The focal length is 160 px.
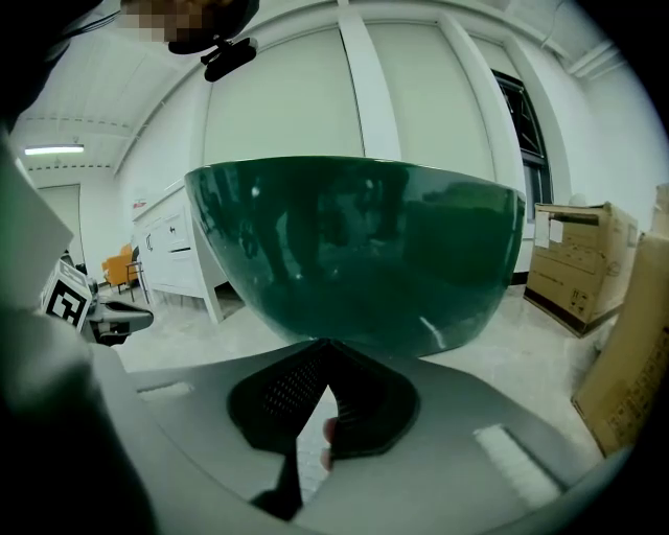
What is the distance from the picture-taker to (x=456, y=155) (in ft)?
2.550

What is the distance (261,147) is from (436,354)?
1756 millimetres

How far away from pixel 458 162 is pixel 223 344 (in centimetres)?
169.4

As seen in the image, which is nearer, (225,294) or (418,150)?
(418,150)

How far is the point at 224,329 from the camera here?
0.681m

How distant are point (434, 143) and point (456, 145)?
6.45 inches

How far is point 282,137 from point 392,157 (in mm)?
895

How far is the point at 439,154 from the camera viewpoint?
0.809m

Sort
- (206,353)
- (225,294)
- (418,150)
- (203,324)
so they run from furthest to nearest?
(225,294) → (418,150) → (203,324) → (206,353)

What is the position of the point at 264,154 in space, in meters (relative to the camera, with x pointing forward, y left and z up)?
(1.113, 0.580, 0.935)

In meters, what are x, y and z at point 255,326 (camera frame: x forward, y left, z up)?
(0.712, 0.389, -0.308)

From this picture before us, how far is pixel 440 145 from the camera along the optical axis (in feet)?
2.601

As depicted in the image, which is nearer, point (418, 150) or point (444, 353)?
point (444, 353)

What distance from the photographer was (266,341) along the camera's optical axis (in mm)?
601

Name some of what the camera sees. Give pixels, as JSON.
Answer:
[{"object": "tub", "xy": [366, 241]}]

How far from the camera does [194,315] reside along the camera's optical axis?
2.689ft

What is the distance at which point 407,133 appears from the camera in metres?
0.831

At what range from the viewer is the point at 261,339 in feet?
2.017
